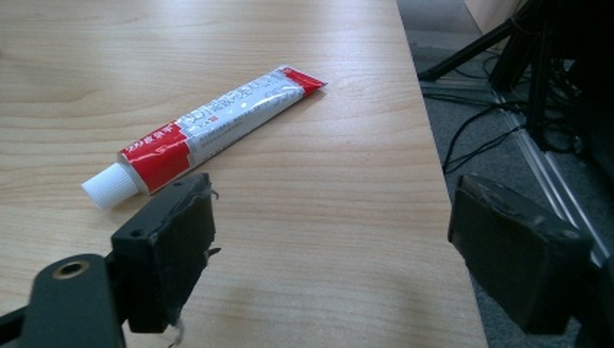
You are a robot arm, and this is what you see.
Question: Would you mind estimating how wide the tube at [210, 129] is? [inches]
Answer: 0.9 inches

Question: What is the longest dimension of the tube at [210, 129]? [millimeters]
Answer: 127 millimeters

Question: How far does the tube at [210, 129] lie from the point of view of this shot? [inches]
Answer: 5.8 inches

